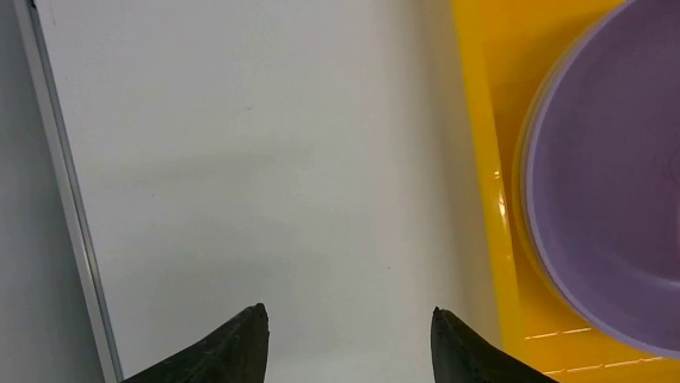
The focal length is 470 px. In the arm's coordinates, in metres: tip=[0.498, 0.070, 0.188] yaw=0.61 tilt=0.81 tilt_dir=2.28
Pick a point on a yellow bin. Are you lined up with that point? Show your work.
Yellow bin: pixel (518, 20)
Where the gripper would land if it went straight down: (388, 272)
Error right in the picture ≈ 0.083 m
Error up in the picture ≈ 0.157 m
Picture right, in the arm's axes = (cos(yaw), sin(yaw)) = (cos(0.61), sin(0.61)) = (0.820, 0.573)
Picture up, in the arm's axes = (-sin(yaw), cos(yaw)) = (-0.573, 0.820)
Move = error right × picture right + error up × picture up = 0.083 × (0.820, 0.573) + 0.157 × (-0.573, 0.820) = (-0.022, 0.176) m
New position = tip + move = (0.498, 0.070) + (-0.022, 0.176) = (0.476, 0.246) m
Distance to move = √((-0.022)² + 0.176²) = 0.177 m
Lined up (within 0.02 m)? 0.177 ≥ 0.02, so no
